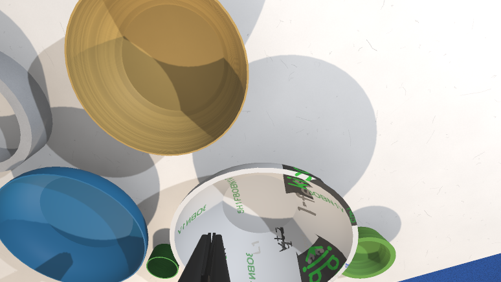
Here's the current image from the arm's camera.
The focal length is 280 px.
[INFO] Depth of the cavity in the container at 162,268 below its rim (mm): 13
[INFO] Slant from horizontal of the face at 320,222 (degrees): 49
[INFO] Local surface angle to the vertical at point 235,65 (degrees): 28
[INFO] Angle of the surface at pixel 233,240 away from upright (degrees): 45
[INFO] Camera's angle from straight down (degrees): 27
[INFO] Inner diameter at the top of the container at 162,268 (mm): 29
